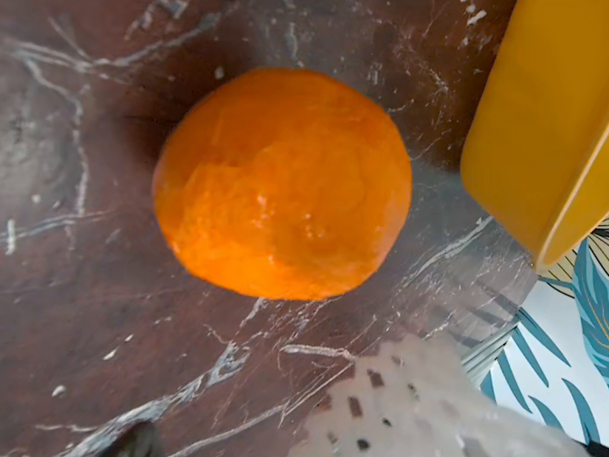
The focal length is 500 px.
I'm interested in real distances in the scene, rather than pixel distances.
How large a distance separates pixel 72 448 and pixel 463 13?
20.3cm

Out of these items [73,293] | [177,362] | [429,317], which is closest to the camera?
[73,293]

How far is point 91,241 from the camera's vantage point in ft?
0.48

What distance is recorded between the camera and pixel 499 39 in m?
0.21

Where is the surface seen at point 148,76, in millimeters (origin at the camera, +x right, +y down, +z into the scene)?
(-36, -34, 124)

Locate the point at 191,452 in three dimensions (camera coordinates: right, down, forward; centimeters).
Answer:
(-4.7, 9.4, 25.9)

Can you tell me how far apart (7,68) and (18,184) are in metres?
0.03

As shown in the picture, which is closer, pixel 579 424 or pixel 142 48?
pixel 142 48

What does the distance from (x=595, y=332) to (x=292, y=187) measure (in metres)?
0.70

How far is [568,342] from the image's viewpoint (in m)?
0.69

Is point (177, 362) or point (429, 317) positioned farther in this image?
point (429, 317)

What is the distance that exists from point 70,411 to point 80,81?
0.357 ft

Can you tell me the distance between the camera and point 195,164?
11.3cm

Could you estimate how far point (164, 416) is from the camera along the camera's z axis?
0.22 metres

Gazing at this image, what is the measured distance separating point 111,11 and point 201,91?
0.100 feet

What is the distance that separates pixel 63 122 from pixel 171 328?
8.8cm

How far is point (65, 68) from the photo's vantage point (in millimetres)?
112

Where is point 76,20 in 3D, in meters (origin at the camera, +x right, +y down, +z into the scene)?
(-0.045, -0.040, 0.107)

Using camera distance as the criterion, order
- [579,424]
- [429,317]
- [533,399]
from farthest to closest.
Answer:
[533,399] > [579,424] > [429,317]

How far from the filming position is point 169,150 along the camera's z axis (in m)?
0.12

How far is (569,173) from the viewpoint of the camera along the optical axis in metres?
0.19

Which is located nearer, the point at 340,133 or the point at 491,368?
the point at 340,133

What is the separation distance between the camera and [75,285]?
152 millimetres
